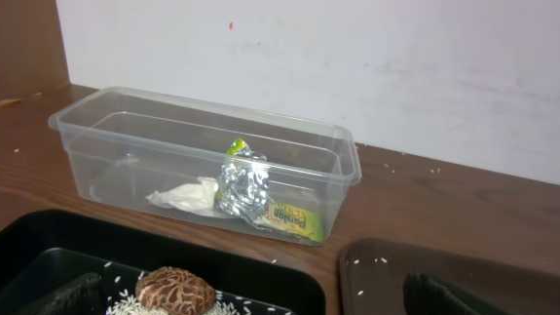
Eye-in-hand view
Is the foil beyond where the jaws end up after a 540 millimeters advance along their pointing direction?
no
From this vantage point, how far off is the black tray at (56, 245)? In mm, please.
294
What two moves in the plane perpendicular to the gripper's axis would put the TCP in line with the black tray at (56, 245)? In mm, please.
left by 188 / down by 115
